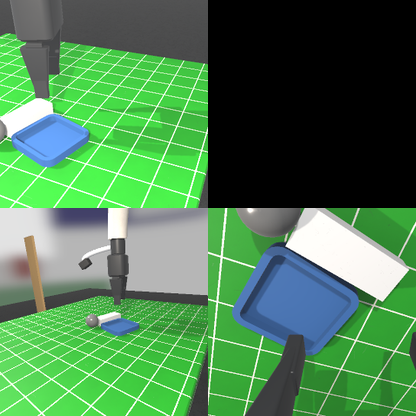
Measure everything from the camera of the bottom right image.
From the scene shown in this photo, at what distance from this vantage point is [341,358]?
261mm

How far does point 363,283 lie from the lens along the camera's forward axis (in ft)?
0.588

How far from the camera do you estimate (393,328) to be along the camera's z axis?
228 millimetres

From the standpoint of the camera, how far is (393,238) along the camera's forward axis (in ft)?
0.582

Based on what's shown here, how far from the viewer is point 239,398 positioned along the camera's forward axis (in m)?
0.319

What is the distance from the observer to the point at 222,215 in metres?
0.187

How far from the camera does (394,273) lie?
6.73 inches

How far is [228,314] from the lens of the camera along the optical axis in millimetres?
242

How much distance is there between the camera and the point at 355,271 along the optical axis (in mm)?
174
